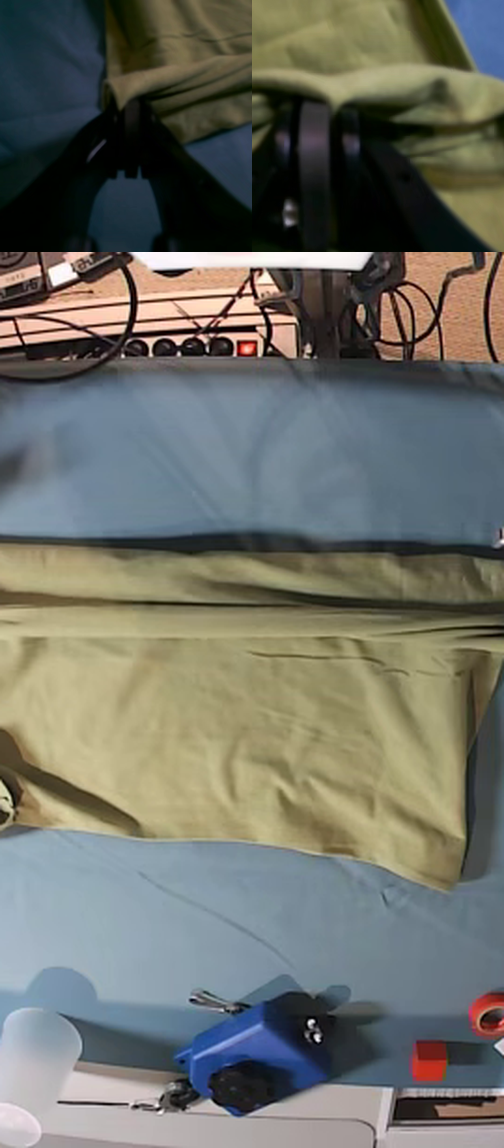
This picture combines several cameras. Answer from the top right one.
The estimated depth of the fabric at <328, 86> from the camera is 10 centimetres.
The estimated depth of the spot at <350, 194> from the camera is 9 centimetres.
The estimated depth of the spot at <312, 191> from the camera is 9 centimetres.
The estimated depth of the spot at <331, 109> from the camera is 10 centimetres.
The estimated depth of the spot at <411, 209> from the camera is 7 centimetres.
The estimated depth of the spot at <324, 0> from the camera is 13 centimetres.
